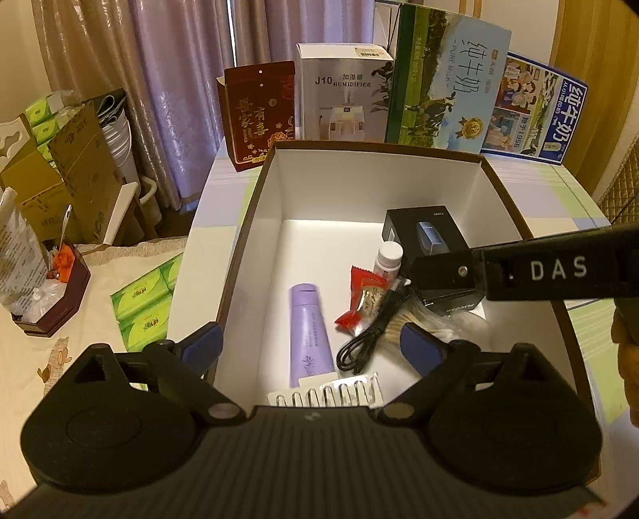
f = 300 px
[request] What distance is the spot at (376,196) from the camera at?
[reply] Maybe 34.6 centimeters.
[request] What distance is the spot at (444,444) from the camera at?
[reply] Maybe 4.6 centimeters.
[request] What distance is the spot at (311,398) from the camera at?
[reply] Maybe 19.6 centimeters.
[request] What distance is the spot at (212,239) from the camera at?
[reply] Maybe 36.5 centimeters.
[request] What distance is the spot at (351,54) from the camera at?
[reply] Maybe 35.0 centimeters.
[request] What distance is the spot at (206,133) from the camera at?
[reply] Maybe 133.1 centimeters.
